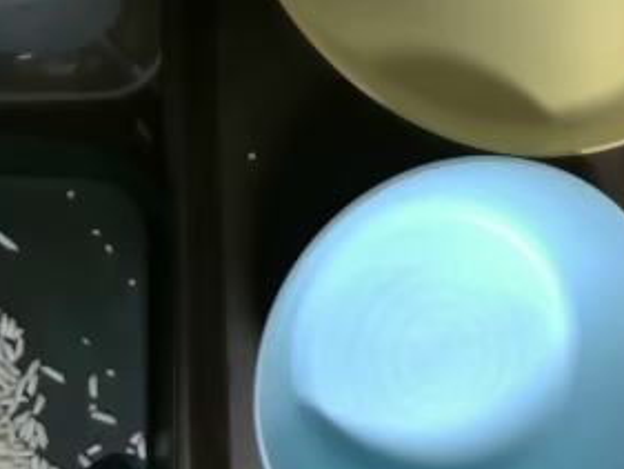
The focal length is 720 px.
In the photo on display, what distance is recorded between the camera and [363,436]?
0.23m

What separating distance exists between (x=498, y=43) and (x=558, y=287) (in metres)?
0.08

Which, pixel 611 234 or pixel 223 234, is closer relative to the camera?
pixel 611 234

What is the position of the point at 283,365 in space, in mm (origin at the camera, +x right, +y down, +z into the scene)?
(-7, 37, 211)

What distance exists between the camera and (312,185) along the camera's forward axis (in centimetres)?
22.5

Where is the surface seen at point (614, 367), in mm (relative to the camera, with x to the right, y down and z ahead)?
(97, 43, 218)

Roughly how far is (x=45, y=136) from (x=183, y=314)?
0.06 meters

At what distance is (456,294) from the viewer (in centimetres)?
23.1

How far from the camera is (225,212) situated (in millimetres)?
222

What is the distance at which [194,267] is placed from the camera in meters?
0.22

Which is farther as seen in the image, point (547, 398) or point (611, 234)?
point (547, 398)

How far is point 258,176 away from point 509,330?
0.313 feet

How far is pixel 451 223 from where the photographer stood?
22.9 cm

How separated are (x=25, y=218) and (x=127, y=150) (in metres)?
0.03

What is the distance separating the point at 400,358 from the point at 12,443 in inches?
4.43

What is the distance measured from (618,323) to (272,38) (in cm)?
13.8

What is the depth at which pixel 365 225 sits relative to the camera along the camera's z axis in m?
0.23

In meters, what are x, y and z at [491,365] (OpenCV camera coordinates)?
(0.060, 0.044, 0.234)

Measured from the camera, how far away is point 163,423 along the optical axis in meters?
0.22

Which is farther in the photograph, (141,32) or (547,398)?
(547,398)

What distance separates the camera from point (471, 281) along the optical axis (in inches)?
9.12
